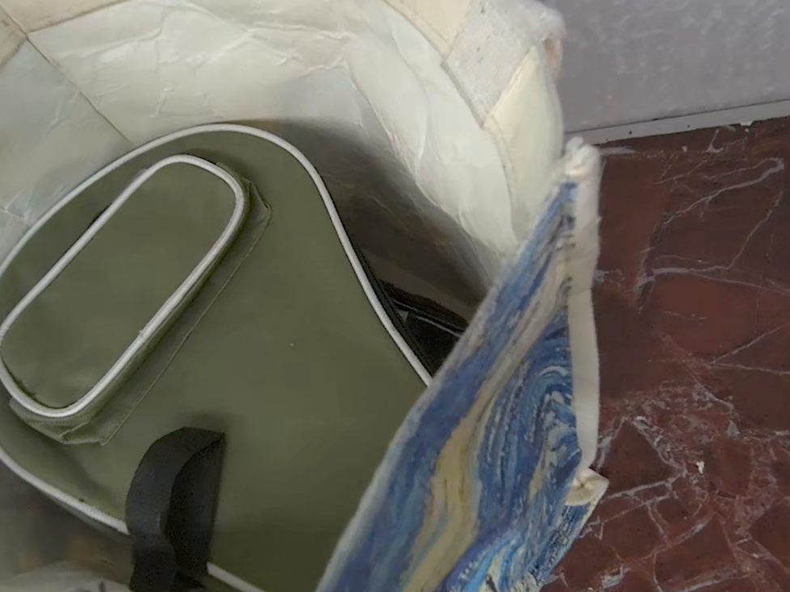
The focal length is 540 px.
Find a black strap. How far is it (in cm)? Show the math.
Pixel: (171, 516)
Edges: (125, 507), (215, 518)
Size in the image = sqrt((215 - 125)**2 + (518 - 507)**2) = 91 px
Real size ~ 3.6 cm
Depth = focal length * real size / size in the image = 540 * 3.6 / 91 = 21.4 cm
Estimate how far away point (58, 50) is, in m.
0.273
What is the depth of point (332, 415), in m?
0.232
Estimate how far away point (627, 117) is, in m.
0.458
